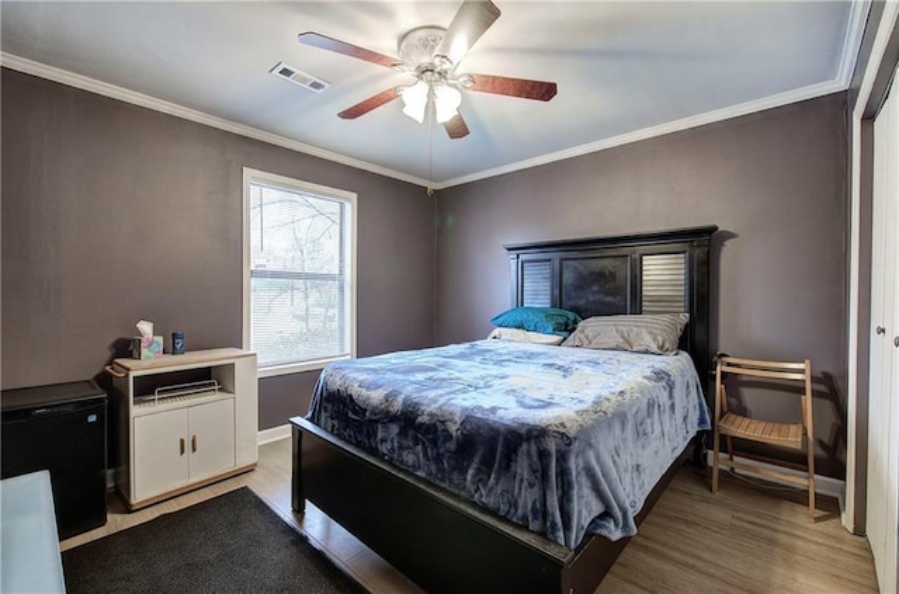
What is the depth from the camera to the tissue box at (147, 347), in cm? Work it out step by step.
Opposite edges: (130, 348), (163, 348)
Physical span across the view ≈ 21.8 cm
Span in the image = 163 - 130 = 33 px
Focal length ≈ 400 px
Distance from the camera = focal length · physical span / span in the image = 400 · 21.8 / 33 = 264.2 cm
